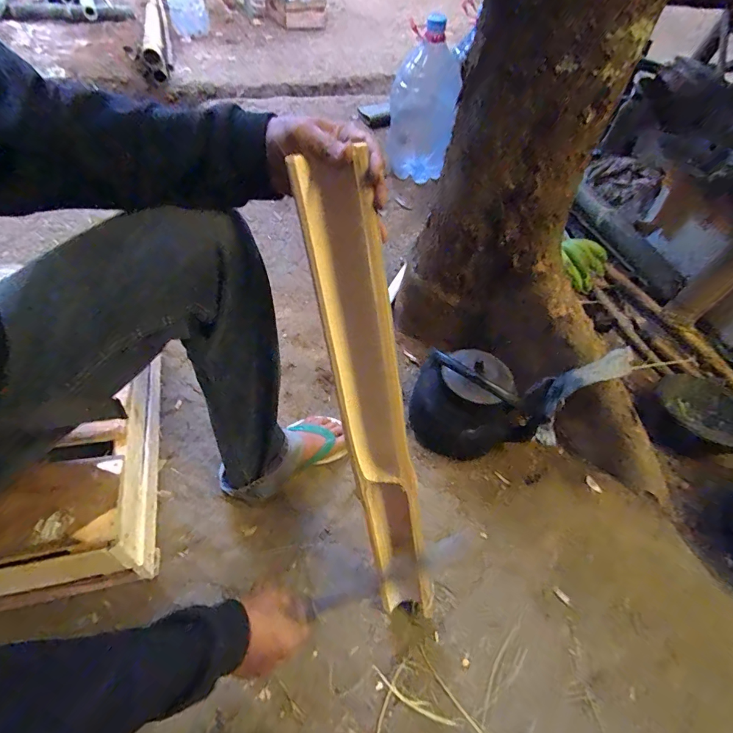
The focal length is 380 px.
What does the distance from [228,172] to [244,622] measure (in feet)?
1.533

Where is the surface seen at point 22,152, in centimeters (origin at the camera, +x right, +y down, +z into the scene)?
(-29.1, -18.1, 32.2)

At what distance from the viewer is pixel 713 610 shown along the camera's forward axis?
2.021ft

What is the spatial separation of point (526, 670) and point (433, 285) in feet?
2.287

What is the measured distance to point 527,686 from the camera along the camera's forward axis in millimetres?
553

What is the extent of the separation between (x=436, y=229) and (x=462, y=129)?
178mm

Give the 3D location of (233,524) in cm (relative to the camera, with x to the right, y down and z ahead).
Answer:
(-22.7, 26.9, 64.9)

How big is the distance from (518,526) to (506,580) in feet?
0.308

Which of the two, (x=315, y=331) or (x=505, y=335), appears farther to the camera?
(x=315, y=331)

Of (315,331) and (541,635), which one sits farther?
(315,331)

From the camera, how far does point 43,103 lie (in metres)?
0.314

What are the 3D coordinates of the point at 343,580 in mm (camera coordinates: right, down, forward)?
(-37, 343, 610)

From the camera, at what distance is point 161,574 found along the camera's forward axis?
0.600 meters

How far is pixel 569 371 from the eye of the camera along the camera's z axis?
71.6cm

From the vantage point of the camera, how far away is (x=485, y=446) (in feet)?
2.394

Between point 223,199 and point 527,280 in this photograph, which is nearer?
point 223,199

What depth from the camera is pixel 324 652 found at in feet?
1.823

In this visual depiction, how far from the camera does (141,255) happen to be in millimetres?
383

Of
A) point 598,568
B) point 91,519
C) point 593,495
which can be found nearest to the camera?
point 91,519

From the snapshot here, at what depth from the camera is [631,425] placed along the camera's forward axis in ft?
2.295

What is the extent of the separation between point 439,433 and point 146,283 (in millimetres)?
578

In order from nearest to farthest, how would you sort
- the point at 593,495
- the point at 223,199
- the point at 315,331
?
the point at 223,199, the point at 593,495, the point at 315,331

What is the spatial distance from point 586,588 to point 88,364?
78.1 cm
